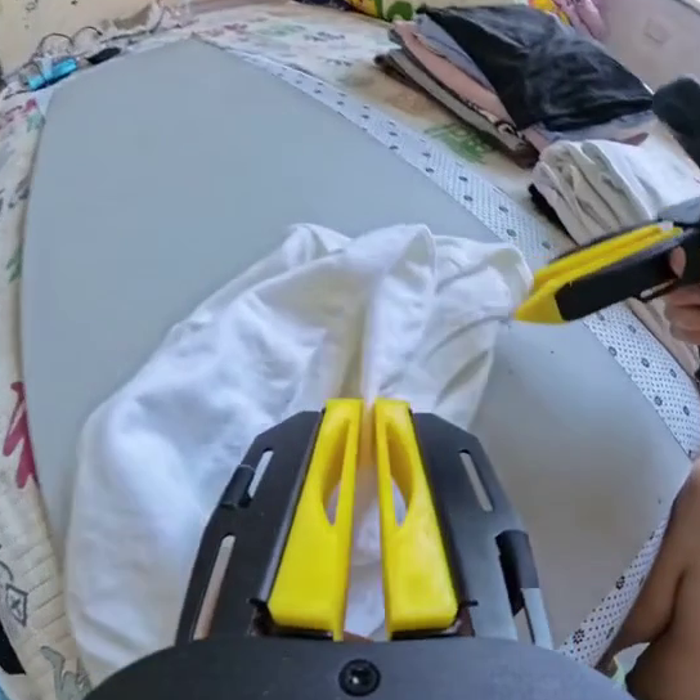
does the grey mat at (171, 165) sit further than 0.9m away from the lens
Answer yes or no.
no
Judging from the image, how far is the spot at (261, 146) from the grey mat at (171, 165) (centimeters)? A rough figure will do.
I get 13cm.
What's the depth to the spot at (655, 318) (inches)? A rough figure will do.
Close to 14in.
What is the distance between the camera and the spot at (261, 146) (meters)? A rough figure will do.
It's about 0.47m away.
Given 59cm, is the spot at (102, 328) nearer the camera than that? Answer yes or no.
yes
